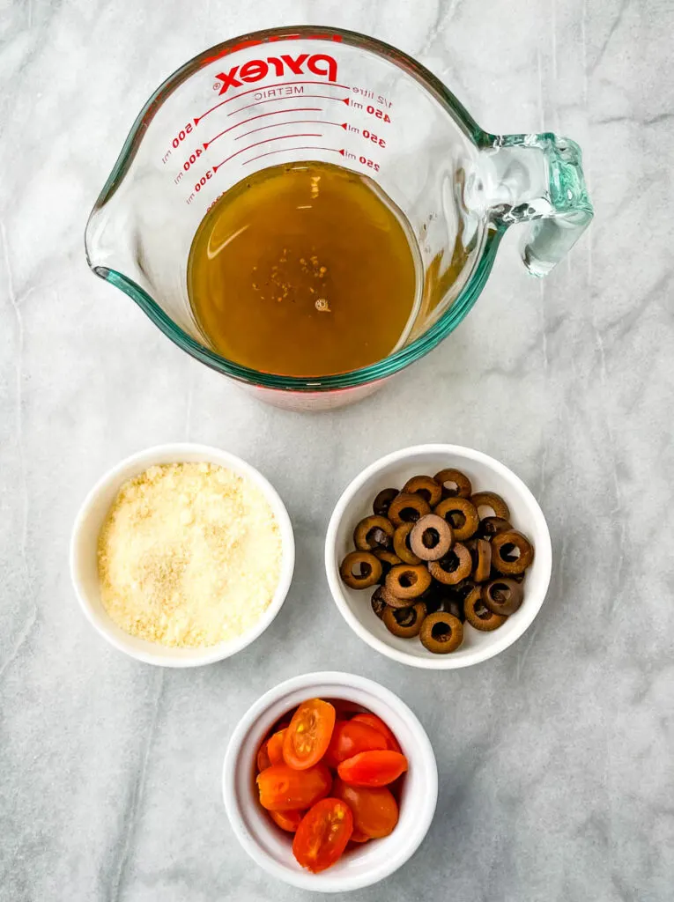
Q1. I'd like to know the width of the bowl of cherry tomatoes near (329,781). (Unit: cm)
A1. 8.4

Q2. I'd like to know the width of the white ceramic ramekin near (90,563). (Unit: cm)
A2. 8.9

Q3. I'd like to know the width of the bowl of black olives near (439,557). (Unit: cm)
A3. 9.0

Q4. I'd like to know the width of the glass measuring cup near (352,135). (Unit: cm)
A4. 17.0

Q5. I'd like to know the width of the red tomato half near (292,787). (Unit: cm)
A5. 1.7

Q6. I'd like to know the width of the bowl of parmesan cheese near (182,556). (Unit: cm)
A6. 9.1

